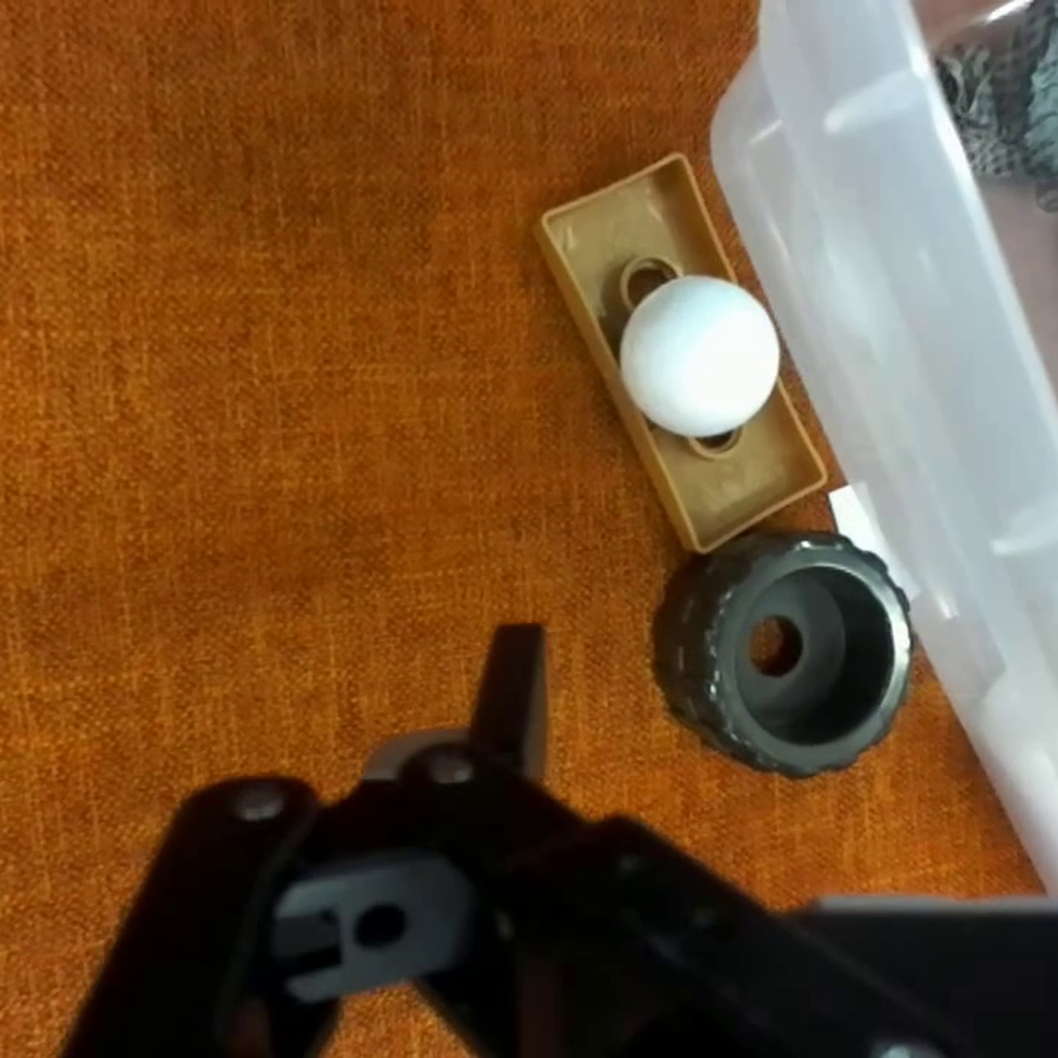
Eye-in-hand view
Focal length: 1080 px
(1) The white ball near x=700, y=357 less wide than 0.8 in?
Solution: no
